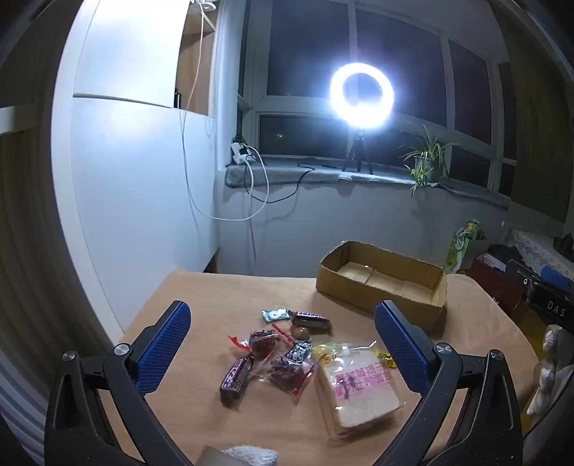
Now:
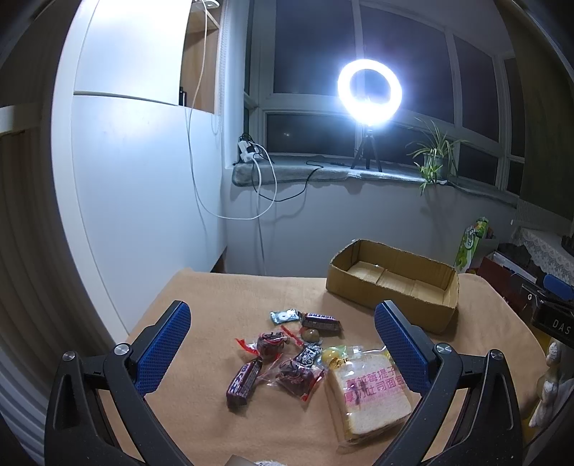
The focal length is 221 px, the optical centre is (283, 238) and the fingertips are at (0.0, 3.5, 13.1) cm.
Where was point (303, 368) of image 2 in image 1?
[294, 364]
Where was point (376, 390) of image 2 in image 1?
[364, 385]
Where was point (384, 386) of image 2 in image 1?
[372, 381]
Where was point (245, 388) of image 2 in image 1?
[238, 383]
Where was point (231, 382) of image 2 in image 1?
[224, 377]
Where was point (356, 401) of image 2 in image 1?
[345, 396]
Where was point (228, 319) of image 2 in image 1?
[220, 317]
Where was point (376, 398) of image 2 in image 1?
[364, 393]
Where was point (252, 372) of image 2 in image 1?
[244, 367]
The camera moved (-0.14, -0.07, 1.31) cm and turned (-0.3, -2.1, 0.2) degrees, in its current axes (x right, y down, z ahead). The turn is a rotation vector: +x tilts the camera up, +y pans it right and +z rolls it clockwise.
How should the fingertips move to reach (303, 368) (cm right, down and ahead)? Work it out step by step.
Same point in image 1: (294, 364)
Lens distortion: too large to triangulate
Estimated depth ≈ 23.7 cm
Right of the camera ≈ 2.5 cm
Down from the camera ≈ 16.0 cm
From the fingertips = (right, down, depth) − fingertips = (2.5, 16.0, 23.7) − (0.0, 3.5, 13.1) = (2.5, 12.5, 10.6) cm
Between the fingers? no
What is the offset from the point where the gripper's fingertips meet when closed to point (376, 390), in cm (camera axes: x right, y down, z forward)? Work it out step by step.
Same point in image 1: (364, 385)
Lens distortion: too large to triangulate
Estimated depth ≈ 19.2 cm
Right of the camera ≈ 10.7 cm
Down from the camera ≈ 17.6 cm
From the fingertips = (right, down, depth) − fingertips = (10.7, 17.6, 19.2) − (0.0, 3.5, 13.1) = (10.7, 14.1, 6.1) cm
Between the fingers? no
